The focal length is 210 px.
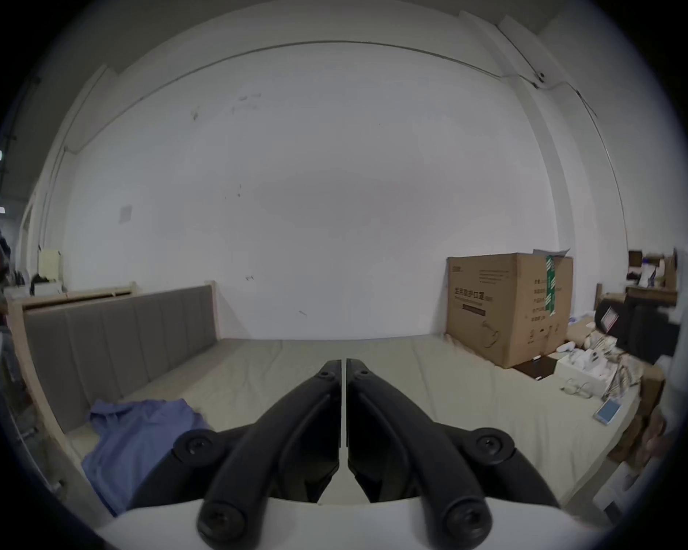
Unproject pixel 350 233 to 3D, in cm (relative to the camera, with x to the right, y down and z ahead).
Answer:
(4.0, -25.0, 123.0)

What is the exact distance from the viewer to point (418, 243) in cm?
125.2

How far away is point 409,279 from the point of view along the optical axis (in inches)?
49.44

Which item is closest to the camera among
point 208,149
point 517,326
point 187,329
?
point 517,326

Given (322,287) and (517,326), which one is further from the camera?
(322,287)

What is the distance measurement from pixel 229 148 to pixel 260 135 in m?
0.249

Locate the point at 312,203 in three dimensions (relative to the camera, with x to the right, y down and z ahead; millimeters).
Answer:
(-189, -436, 1214)

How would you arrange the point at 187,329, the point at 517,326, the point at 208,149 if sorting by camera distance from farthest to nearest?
the point at 208,149 → the point at 187,329 → the point at 517,326

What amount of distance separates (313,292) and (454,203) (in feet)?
3.677

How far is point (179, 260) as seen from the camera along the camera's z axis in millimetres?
1169

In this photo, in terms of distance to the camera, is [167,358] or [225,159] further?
[225,159]

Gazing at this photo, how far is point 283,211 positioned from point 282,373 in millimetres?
920

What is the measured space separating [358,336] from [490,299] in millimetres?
780

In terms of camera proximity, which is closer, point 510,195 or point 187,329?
point 187,329

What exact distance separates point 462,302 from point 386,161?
1.009 metres

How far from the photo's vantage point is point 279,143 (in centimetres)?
119.0

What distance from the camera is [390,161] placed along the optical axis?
122.8 cm

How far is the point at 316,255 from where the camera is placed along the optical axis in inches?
48.16

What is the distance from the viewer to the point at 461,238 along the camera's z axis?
4.149ft

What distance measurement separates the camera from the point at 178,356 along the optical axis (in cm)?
74.0

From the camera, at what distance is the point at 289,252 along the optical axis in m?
1.214

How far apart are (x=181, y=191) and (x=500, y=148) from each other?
2.623 m

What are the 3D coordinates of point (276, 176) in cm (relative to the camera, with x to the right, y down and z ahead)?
(-43.6, -63.3, 119.6)
